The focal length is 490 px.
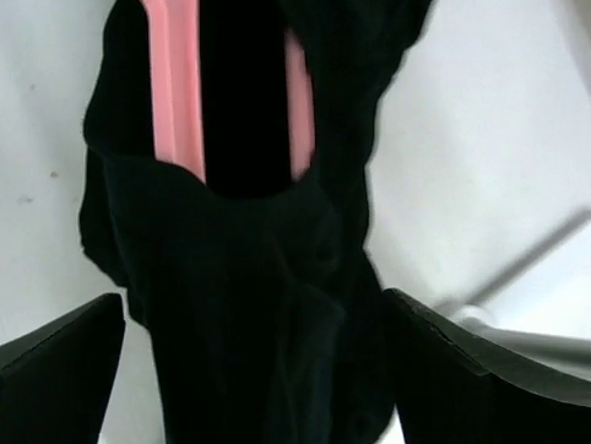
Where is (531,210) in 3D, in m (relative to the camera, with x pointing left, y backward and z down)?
(-0.216, -0.455, -0.010)

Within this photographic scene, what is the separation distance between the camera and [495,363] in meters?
0.088

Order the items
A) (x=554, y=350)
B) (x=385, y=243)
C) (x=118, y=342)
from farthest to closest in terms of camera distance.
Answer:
(x=385, y=243) > (x=554, y=350) > (x=118, y=342)

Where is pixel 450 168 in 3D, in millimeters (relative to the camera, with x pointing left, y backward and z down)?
(-138, -441, -47)

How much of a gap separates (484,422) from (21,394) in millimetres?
82

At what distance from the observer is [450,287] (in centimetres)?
42.8

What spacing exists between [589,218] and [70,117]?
0.459m

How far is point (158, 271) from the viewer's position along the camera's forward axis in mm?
145

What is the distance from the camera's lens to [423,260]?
0.424 m

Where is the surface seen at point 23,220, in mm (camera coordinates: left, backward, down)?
(204, -351, -1)

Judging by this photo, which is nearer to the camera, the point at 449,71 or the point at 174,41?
the point at 174,41

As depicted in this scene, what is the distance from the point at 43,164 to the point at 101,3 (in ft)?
0.455

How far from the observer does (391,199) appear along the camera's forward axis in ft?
1.390

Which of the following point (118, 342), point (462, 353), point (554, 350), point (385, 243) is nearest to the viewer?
point (462, 353)

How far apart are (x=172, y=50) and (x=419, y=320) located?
0.103m

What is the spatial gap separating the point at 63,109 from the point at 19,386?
33.2 centimetres

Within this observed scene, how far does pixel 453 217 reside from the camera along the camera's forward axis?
1.429ft

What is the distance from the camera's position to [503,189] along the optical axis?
1.479 ft

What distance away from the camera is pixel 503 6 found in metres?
0.473

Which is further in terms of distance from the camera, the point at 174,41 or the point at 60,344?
the point at 174,41

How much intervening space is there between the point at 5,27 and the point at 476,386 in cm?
41.9

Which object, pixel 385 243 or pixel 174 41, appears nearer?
pixel 174 41

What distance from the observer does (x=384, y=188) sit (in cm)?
42.3
